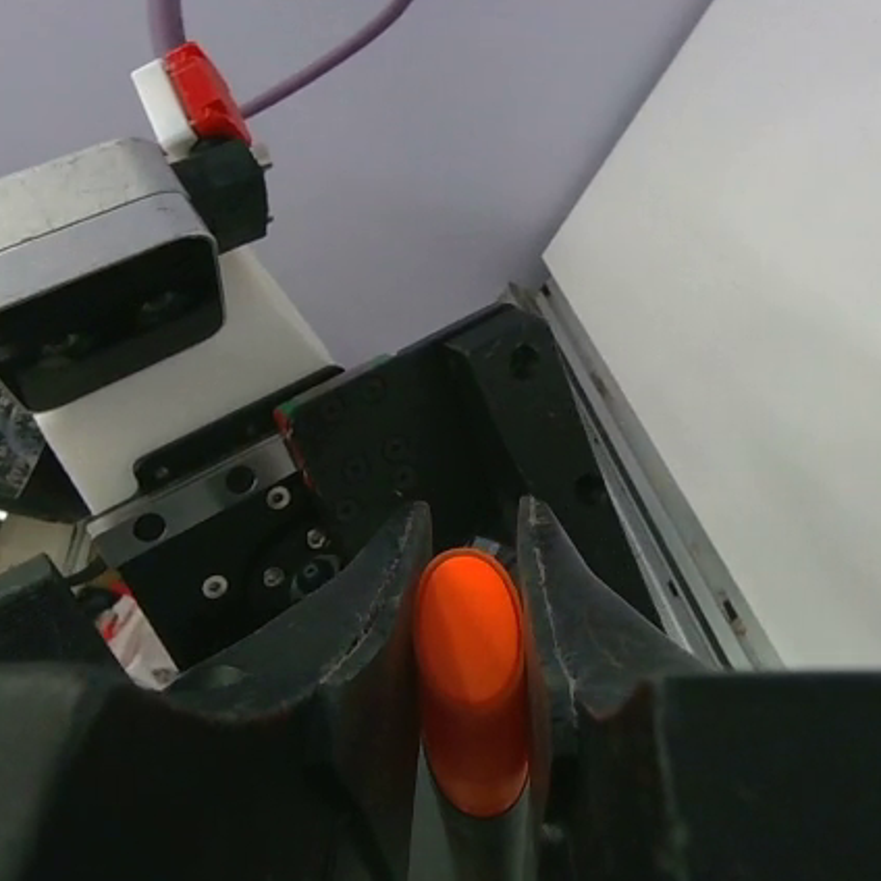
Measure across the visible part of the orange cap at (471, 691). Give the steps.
Real size ~ 3.8 cm
Opposite edges: (461, 549), (481, 814)
Apparent size = sqrt((481 - 461)**2 + (814 - 549)**2) = 266 px
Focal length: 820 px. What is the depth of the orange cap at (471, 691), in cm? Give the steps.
Distance from the camera = focal length * real size / apparent size = 820 * 3.8 / 266 = 11.7 cm
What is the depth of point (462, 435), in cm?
19.4
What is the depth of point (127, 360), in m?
0.17
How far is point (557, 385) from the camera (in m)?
0.19
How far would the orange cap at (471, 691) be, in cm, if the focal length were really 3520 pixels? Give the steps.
Distance from the camera = focal length * real size / apparent size = 3520 * 3.8 / 266 = 50.3 cm
